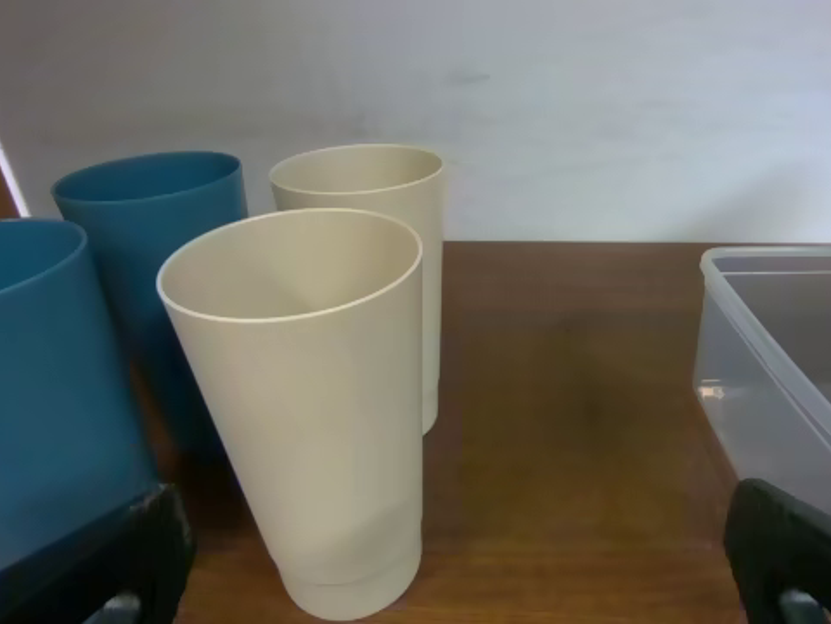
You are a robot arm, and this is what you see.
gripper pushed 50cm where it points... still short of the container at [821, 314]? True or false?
False
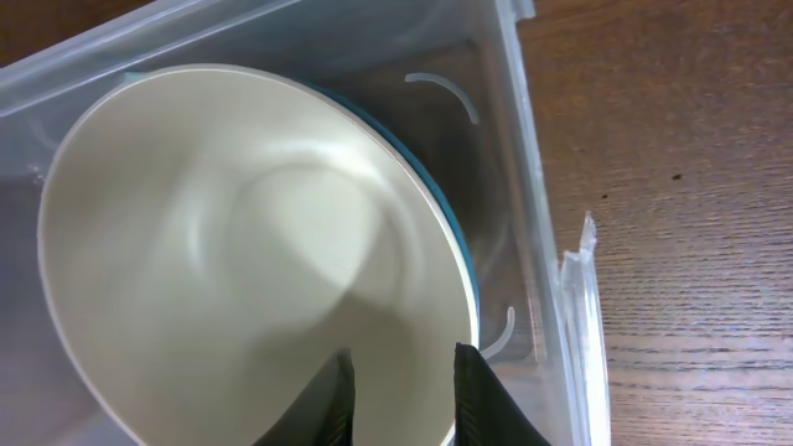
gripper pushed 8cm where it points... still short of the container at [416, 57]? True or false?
True
